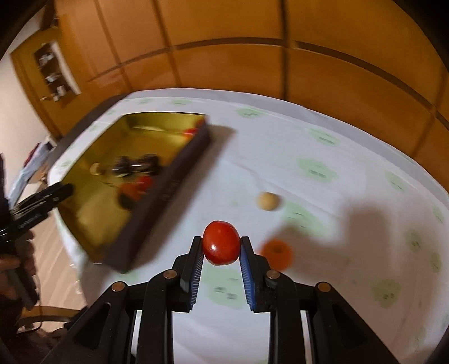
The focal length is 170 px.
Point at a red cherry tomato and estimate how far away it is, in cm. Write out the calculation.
Location: (221, 246)
Edge pixels: (202, 243), (240, 243)
Apparent size = 240 - 202 = 38 px
Real size ≈ 2.6 cm
Depth = focal length × real size / apparent size = 170 × 2.6 / 38 = 11.6 cm
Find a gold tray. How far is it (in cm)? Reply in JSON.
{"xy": [174, 179], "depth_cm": 23.7}
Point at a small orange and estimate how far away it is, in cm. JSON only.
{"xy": [277, 253], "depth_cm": 15.7}
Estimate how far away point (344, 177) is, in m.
0.227
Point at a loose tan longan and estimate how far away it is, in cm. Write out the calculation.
Location: (268, 200)
Edge pixels: (267, 211), (271, 192)
Apparent size = √((271 - 267)² + (211 - 192)²) = 19 px
Real size ≈ 2.3 cm
Depth = focal length × real size / apparent size = 170 × 2.3 / 19 = 20.6 cm
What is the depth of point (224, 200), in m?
0.236
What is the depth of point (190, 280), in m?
0.075
